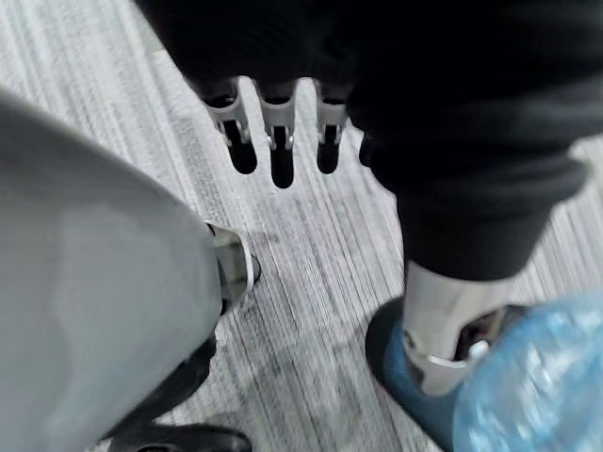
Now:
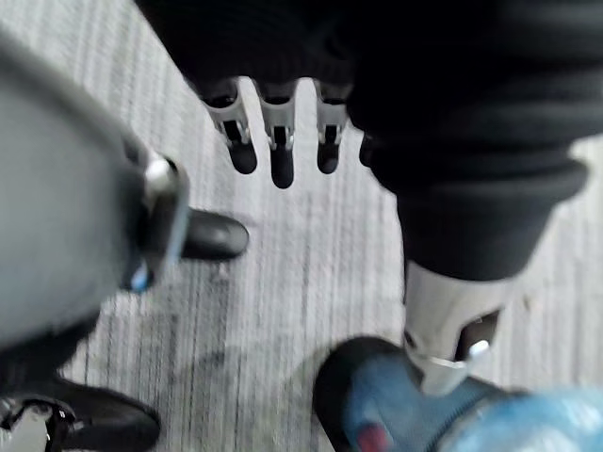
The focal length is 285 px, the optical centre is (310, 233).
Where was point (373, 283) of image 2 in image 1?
[386, 253]
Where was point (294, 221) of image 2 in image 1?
[292, 227]
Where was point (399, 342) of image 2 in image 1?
hidden
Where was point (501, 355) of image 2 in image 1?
[538, 270]
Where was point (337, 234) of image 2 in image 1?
[336, 223]
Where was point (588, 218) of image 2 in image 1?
hidden
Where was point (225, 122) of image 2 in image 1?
on the gripper
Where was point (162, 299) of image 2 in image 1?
hidden
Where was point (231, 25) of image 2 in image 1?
on the gripper
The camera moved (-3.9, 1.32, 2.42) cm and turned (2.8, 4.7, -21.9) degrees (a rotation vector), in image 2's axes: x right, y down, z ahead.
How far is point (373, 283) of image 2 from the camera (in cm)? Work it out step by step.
Match in image 1: (386, 253)
Lens distortion: small
With the camera's turn undone = (386, 253) rotated by (-2.8, -4.7, 21.9) degrees = (347, 289)
Disparity in x = 347 - 373 = -26 px
Pixels from centre = 347 - 310 = 37 px
Depth = (focal length * move right - pixels from centre * move ahead) / disparity = (285 * (-3.9) - 37 * 2.42) / (-26) = (-1111.5 - 89.54) / (-26) = -1201.04 / (-26) = 46.2 cm
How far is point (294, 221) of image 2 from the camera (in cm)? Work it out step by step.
Match in image 1: (292, 227)
Lens distortion: small
With the camera's turn undone = (292, 227) rotated by (-2.8, -4.7, 21.9) degrees = (270, 230)
Disparity in x = 270 - 294 = -24 px
Pixels from centre = 270 - 310 = -40 px
Depth = (focal length * move right - pixels from centre * move ahead) / disparity = (285 * (-3.9) - (-40) * 2.42) / (-24) = (-1111.5 - (-96.8)) / (-24) = -1014.7 / (-24) = 42.3 cm
